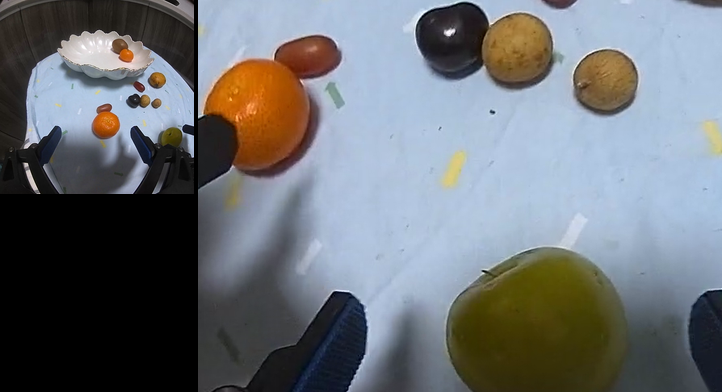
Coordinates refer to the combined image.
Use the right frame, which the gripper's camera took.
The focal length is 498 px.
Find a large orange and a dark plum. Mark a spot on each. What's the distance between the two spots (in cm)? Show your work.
Large orange: pixel (259, 114), depth ≈ 16.5 cm
Dark plum: pixel (452, 37), depth ≈ 18.4 cm
Gap in the image plane ≈ 7.7 cm
Depth gap = 18.4 - 16.5 = 1.9 cm
Total distance = √(gap in the image plane² + depth gap²) = √(7.7² + 1.9²) = 7.9 cm
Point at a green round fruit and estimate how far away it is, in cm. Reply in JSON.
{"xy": [536, 332], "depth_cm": 11.0}
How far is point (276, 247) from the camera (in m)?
0.172
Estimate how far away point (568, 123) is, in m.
0.182
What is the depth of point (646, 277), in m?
0.154
